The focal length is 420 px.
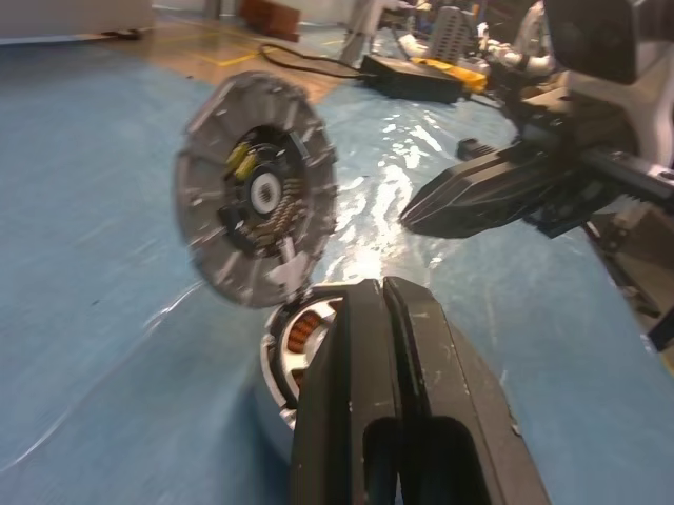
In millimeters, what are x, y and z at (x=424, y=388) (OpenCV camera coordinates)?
(13, 20, 64)

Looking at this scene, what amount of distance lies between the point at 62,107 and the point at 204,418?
1.132 ft

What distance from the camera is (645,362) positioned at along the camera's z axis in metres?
0.277

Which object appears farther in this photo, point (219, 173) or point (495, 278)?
point (495, 278)

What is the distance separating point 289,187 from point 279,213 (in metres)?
0.012

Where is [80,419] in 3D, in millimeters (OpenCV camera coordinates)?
(-95, 59, 150)

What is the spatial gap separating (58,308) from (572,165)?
23.7 cm

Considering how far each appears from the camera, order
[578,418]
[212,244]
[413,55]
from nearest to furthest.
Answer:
[212,244], [578,418], [413,55]

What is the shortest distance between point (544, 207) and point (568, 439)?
0.117m

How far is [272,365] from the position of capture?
0.149 metres

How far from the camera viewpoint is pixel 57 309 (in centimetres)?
18.6

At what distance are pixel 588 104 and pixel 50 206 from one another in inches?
11.63

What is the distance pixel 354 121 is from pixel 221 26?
0.494m

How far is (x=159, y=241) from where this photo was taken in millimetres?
243

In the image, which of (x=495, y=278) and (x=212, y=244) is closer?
(x=212, y=244)

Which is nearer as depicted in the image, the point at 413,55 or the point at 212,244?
the point at 212,244

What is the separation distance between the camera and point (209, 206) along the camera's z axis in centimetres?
14.2

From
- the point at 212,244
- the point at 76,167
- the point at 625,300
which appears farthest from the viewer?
the point at 625,300

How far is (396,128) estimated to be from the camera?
55.7cm

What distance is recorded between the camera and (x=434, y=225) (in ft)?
0.553

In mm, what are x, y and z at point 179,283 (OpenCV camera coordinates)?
(-85, 13, 220)

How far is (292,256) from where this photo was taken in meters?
0.177

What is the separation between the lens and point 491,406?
6.3 centimetres
